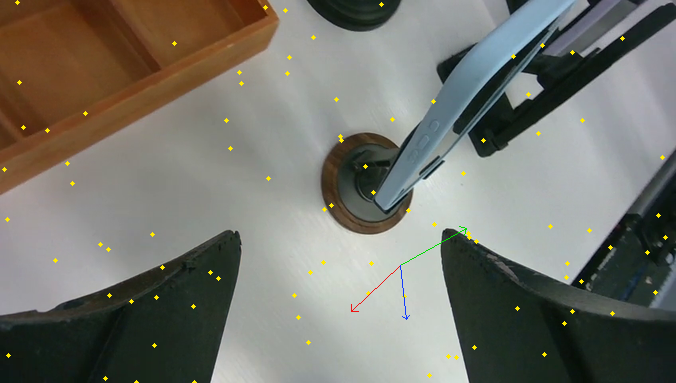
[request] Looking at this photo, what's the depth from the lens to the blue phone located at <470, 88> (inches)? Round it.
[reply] 5 inches
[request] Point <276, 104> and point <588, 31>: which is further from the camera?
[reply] point <588, 31>
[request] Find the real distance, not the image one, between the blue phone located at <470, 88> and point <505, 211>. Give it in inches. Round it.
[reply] 12 inches
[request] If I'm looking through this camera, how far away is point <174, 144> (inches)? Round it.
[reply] 10 inches
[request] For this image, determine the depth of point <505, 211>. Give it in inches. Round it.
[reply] 15 inches
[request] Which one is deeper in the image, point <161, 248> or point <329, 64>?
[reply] point <329, 64>
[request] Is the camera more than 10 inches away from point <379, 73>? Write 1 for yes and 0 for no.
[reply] 1
